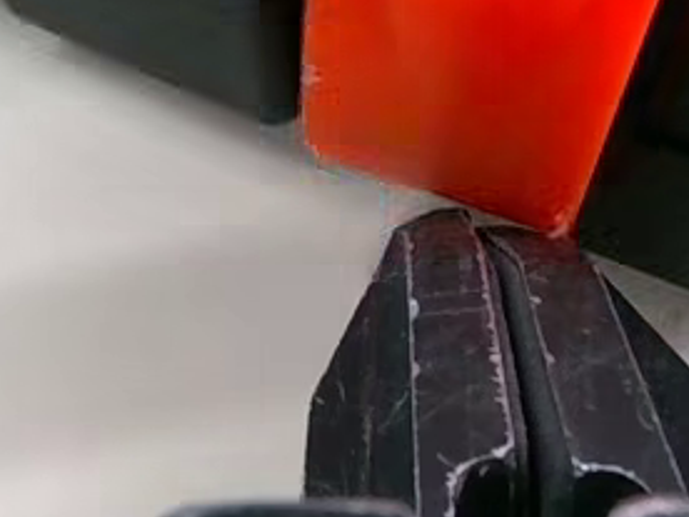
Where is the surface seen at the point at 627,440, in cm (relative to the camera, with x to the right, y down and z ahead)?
(1.8, 1.2, 6.2)

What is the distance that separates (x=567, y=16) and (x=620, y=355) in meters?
0.025

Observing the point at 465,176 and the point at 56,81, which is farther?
the point at 56,81

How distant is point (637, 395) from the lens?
65mm

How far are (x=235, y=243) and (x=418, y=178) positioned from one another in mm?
25

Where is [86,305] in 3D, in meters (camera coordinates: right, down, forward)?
(-0.027, 0.005, 0.106)

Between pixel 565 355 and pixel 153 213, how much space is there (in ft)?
0.188

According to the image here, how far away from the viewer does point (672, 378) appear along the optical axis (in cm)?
6.7

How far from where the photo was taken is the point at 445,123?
0.086 m

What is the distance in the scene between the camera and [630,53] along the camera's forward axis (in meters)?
0.073

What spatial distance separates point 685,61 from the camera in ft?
0.242

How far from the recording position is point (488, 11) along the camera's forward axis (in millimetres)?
74

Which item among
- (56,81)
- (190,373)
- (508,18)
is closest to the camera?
(508,18)

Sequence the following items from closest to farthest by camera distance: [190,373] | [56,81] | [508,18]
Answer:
1. [508,18]
2. [190,373]
3. [56,81]

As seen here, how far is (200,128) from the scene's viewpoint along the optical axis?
11.7 centimetres

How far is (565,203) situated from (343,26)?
2.6 cm

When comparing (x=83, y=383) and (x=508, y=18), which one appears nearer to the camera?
(x=508, y=18)

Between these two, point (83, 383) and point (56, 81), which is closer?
point (83, 383)

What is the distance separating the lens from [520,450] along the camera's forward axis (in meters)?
0.063

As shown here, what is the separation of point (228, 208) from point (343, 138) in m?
0.023

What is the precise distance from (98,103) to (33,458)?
43 millimetres

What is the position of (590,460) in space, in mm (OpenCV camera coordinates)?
(15, 12, 60)

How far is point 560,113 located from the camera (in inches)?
3.15
